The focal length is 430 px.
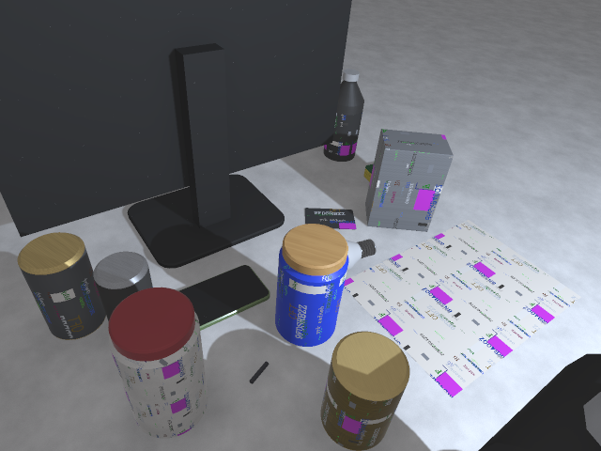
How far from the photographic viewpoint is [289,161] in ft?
2.886

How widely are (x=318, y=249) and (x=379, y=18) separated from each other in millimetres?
1630

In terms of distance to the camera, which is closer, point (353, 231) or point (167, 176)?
point (167, 176)

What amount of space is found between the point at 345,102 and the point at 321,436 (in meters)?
0.581

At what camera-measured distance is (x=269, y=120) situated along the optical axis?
680 millimetres

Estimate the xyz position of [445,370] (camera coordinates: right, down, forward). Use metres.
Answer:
(0.178, 0.178, 0.531)

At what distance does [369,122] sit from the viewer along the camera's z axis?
1043 mm

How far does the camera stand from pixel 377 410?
1.286 ft

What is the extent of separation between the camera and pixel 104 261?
0.446m

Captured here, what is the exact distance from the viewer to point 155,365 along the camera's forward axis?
1.181 ft

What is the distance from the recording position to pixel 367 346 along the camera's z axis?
41.9 cm

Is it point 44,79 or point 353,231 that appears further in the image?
point 353,231

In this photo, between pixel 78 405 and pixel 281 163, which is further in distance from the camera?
pixel 281 163

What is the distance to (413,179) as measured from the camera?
2.203ft

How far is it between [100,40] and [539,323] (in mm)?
660

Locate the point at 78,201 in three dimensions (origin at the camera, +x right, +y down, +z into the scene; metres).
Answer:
(-0.291, -0.031, 0.566)

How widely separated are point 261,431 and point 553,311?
44.5 cm
